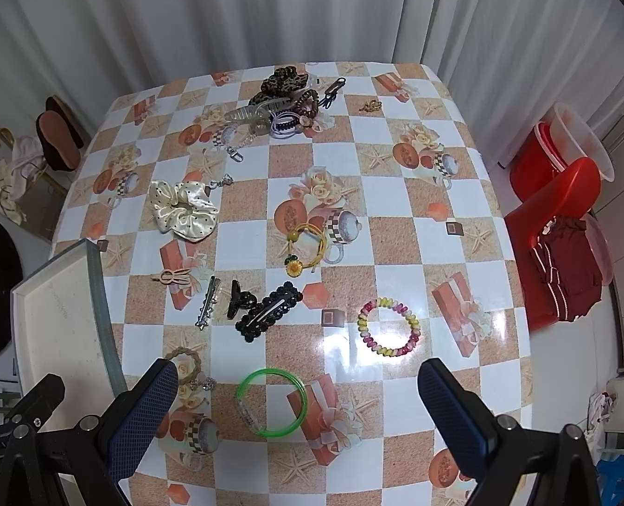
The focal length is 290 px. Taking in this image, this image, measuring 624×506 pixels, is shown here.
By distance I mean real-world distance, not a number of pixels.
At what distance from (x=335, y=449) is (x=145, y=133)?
0.589m

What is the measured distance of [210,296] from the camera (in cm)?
32.1

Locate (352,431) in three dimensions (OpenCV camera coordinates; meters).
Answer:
(0.046, 0.191, 0.263)

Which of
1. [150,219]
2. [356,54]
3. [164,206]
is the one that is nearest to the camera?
[164,206]

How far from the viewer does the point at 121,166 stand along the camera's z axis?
40.7 centimetres

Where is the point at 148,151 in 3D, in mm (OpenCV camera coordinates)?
(-281, -185, 419)

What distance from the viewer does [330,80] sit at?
0.485 meters

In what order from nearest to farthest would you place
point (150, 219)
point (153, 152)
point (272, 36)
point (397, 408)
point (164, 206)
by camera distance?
point (397, 408) → point (164, 206) → point (150, 219) → point (153, 152) → point (272, 36)

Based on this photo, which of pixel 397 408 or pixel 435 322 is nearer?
pixel 397 408

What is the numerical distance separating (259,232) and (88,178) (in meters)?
0.370

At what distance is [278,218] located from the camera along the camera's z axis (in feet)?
1.186

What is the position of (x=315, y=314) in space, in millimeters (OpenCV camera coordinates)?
(4, 68, 315)

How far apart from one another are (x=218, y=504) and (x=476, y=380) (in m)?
0.344

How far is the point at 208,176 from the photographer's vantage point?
39.1 centimetres

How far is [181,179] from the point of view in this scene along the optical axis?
0.391 meters

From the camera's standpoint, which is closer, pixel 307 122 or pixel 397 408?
pixel 397 408

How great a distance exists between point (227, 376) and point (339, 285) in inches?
6.48

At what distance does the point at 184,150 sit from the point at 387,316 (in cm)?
39.5

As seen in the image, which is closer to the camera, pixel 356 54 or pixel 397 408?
pixel 397 408

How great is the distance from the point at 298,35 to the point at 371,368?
752 millimetres

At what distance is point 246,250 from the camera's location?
345 mm

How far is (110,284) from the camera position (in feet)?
1.068

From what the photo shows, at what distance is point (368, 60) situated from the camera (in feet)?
2.235
